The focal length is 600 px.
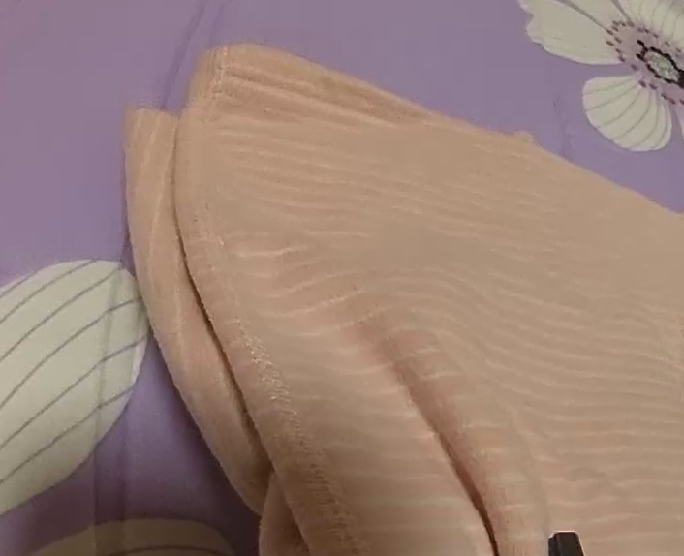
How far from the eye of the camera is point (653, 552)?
0.14 m

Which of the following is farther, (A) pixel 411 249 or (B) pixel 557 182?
(B) pixel 557 182

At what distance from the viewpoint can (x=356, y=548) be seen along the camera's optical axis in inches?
3.63

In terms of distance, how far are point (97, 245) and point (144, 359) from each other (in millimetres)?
40

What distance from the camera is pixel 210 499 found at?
13.3 cm

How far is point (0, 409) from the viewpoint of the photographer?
5.17 inches

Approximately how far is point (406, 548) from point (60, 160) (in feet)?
0.52

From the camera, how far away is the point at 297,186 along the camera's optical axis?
0.17 metres

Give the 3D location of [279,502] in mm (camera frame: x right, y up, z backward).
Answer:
(-14, -45, -116)

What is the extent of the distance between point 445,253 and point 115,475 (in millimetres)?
110

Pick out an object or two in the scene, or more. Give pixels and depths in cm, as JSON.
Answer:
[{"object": "pink ribbed garment", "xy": [502, 336], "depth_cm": 16.5}]

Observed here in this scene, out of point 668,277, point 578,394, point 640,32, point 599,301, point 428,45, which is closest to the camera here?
point 578,394

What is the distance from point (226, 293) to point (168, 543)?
0.193ft

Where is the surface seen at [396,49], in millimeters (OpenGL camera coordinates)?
(20, 106, -263)

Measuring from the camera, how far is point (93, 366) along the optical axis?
144 millimetres

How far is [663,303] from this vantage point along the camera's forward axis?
200 mm

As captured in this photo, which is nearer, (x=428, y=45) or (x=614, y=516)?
(x=614, y=516)

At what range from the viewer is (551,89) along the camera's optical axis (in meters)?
0.29
